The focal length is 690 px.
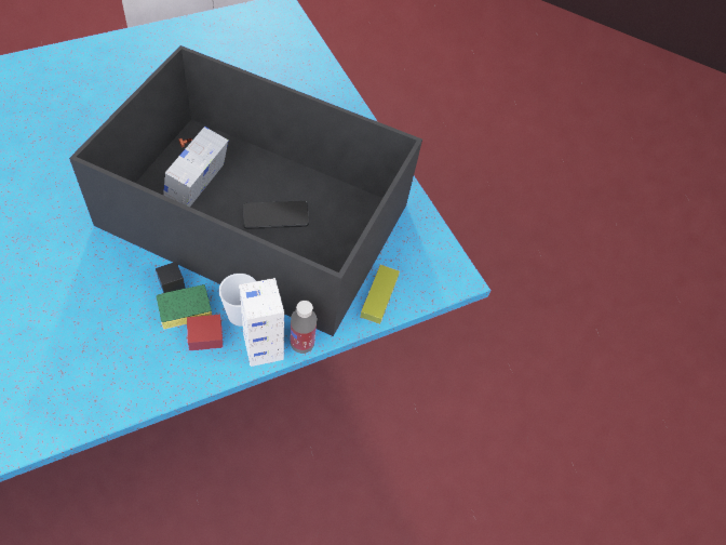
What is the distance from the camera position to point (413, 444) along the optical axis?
219.7 cm

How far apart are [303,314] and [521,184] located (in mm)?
1808

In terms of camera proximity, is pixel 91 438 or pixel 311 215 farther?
pixel 311 215

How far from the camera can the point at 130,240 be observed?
1.497 meters

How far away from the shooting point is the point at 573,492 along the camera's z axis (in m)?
2.168

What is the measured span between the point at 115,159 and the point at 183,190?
159 millimetres

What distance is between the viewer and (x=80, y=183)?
139.6 cm

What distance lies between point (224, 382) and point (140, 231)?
375mm

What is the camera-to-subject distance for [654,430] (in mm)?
2314

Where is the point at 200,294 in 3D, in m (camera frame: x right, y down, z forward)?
(-0.337, 0.046, 1.411)

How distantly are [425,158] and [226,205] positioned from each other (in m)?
1.467

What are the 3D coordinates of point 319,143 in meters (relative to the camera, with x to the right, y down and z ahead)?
(-0.102, -0.299, 1.594)

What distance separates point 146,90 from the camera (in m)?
1.482

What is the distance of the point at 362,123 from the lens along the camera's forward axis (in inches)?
58.63

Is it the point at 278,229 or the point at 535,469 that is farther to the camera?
the point at 535,469

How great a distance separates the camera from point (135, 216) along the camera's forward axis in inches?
55.24

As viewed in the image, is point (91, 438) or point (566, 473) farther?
point (566, 473)
